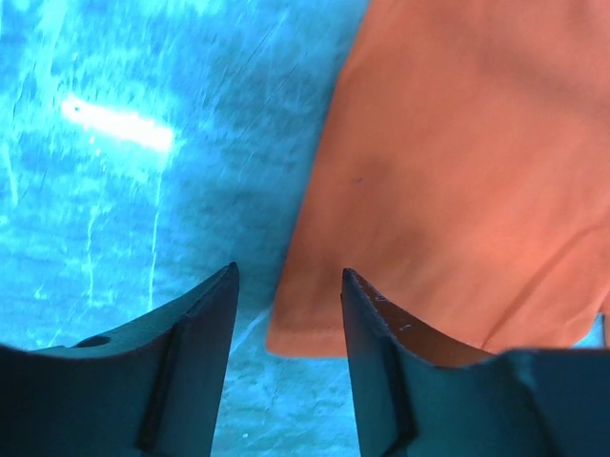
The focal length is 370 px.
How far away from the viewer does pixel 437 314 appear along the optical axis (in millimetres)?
178

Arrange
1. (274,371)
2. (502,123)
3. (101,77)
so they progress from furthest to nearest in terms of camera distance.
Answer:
(274,371) → (502,123) → (101,77)

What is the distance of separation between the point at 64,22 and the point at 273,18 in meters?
0.06

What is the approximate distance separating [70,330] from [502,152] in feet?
0.62

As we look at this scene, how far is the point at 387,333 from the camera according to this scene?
0.08 m

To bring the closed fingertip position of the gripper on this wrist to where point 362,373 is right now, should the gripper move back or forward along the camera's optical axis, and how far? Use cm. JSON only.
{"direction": "back", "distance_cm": 5.4}

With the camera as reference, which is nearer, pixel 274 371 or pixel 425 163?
pixel 425 163

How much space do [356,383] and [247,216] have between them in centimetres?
7.1

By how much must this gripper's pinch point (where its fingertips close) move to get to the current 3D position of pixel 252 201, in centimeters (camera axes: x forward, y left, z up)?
(-1.1, 1.3, 2.9)

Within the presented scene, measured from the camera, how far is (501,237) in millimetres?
161

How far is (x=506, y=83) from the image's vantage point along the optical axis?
0.13 metres

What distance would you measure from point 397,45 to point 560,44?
2.28 inches

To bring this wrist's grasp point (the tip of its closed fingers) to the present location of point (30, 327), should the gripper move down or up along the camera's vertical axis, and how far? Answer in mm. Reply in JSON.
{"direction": "down", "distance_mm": 23}

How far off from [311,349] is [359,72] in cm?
12.3

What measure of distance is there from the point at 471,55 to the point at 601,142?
6.9 cm

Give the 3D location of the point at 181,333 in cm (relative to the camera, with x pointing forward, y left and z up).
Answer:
(8.3, 2.7, -2.3)

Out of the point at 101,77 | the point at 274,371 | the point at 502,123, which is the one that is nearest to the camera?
the point at 101,77

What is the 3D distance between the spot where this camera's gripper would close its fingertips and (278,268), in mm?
7

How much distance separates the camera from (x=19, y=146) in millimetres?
119

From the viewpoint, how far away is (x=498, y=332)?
0.19 meters

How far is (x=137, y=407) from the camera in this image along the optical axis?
0.06 metres

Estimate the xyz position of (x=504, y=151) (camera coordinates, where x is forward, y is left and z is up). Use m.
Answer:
(0.142, -0.077, 0.030)

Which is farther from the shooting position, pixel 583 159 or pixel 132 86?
pixel 583 159

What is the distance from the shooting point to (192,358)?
9.0 cm

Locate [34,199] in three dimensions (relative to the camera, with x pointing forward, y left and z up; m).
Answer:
(0.128, 0.093, 0.011)

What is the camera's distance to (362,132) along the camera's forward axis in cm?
13.2
